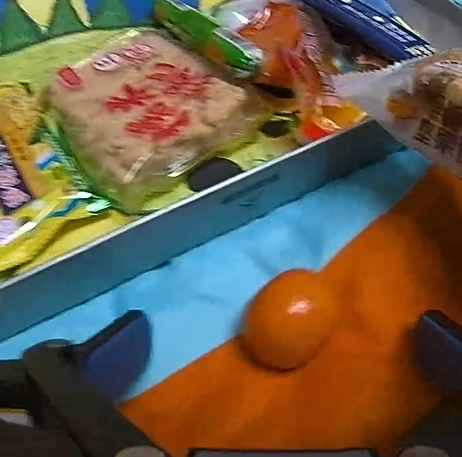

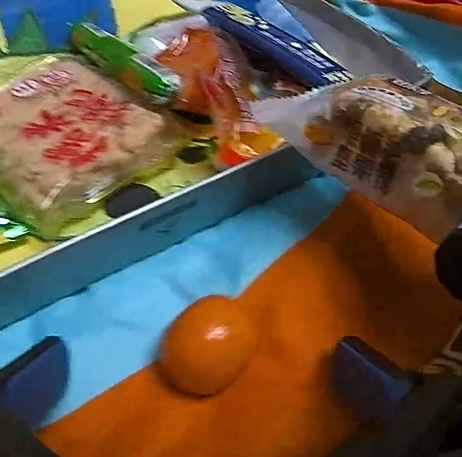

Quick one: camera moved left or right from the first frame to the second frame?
right
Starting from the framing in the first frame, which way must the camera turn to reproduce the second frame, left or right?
right
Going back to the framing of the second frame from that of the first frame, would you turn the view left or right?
right
